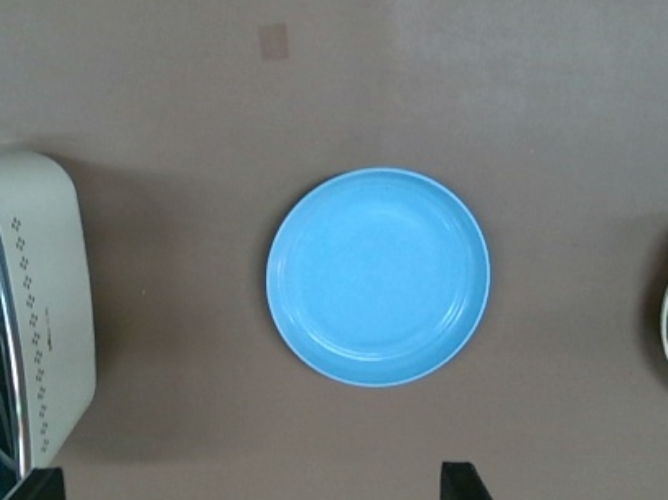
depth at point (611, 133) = 581 millimetres
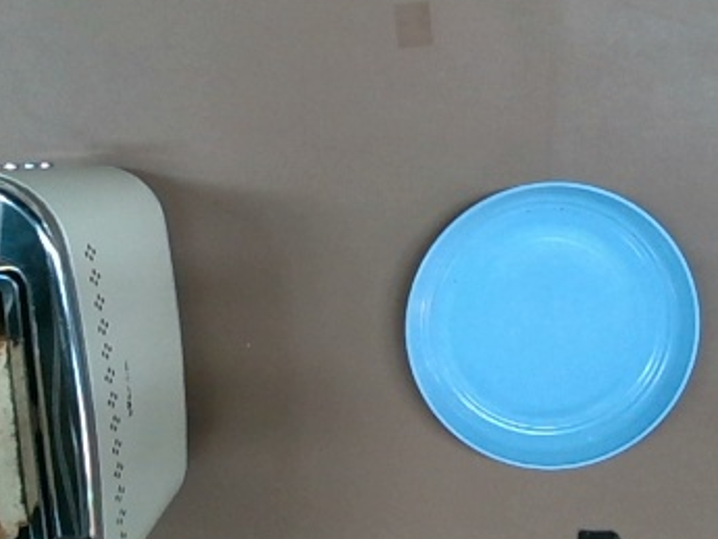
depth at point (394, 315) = 571 millimetres
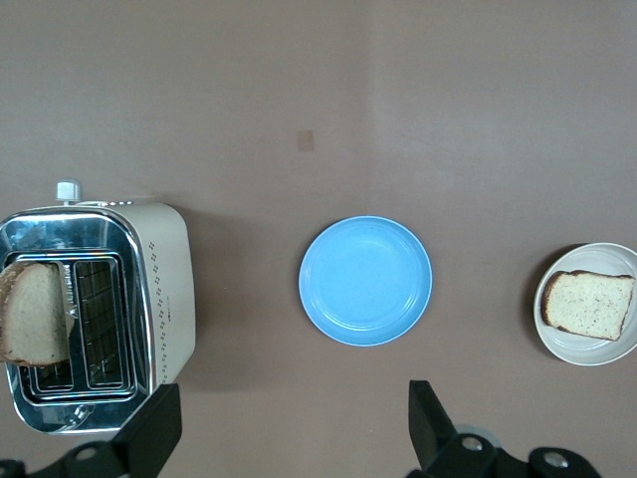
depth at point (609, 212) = 597 millimetres
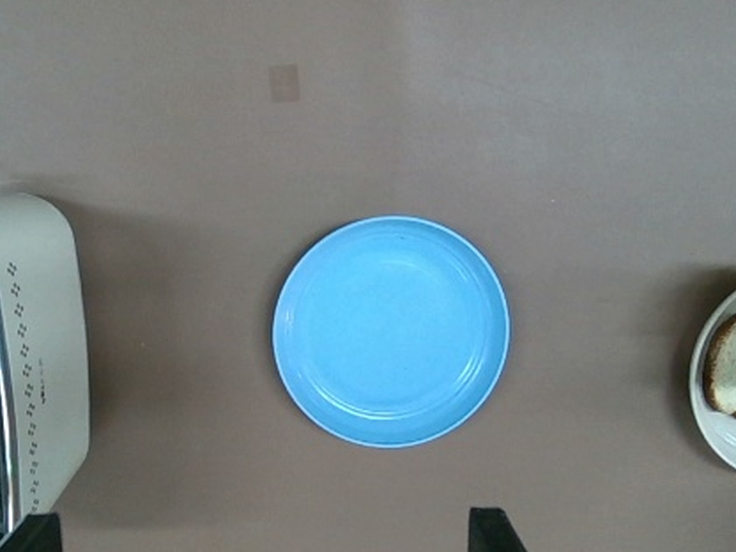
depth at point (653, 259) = 620 millimetres
